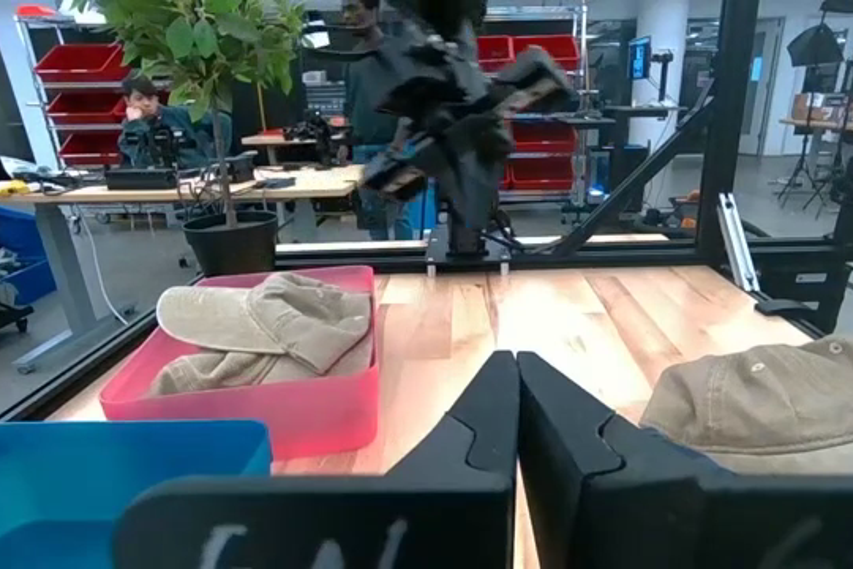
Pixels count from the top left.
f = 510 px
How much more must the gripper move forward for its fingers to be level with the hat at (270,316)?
Close to 0.281 m.
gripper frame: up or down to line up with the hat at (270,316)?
You'd move down.
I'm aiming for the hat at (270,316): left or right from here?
Hmm, left.
